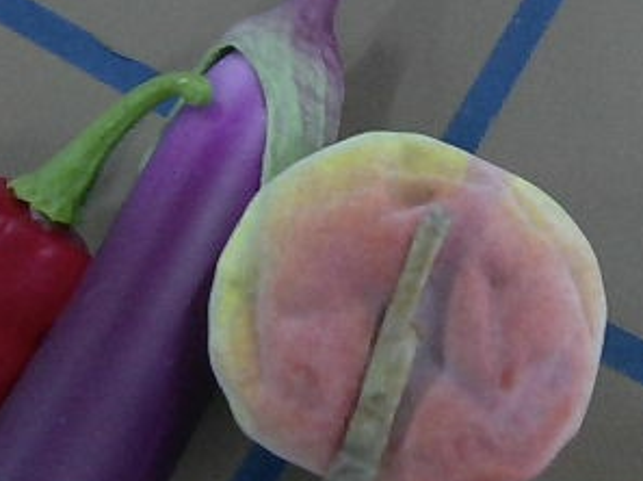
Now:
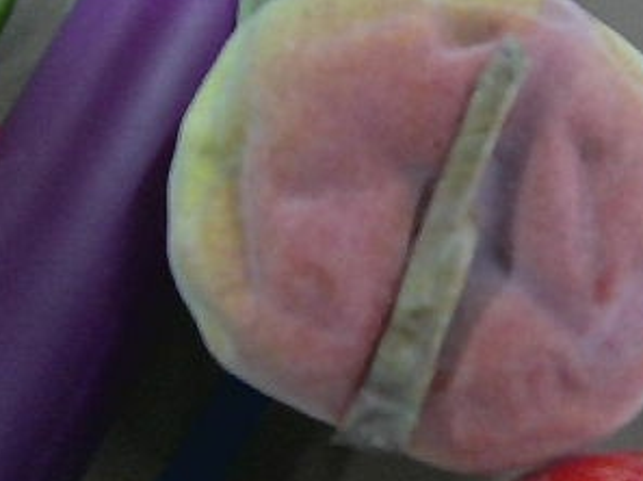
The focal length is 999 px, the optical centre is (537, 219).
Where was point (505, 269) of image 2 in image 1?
[439, 365]
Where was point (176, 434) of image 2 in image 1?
out of view
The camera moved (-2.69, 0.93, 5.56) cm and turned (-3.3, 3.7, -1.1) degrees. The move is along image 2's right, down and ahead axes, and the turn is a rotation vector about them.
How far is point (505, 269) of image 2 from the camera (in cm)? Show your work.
In image 1: (439, 365)
Lens distortion: small
Without the rotation = (439, 365) rotated by (3.3, -3.7, 1.1) degrees = (372, 305)
Parallax in x = 372 − 505 = -133 px
Pixels from centre = 372 − 537 = -165 px
Depth = (focal length × move right − pixels from centre × move ahead) / parallax = (999 × (-2.69) − (-165) × 5.56) / (-133) = (-2687.31 − (-917.4)) / (-133) = -1769.91 / (-133) = 13.3 cm
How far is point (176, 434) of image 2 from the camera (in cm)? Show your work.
In image 1: out of view, so can't triangulate
Estimated depth ≈ 18.4 cm
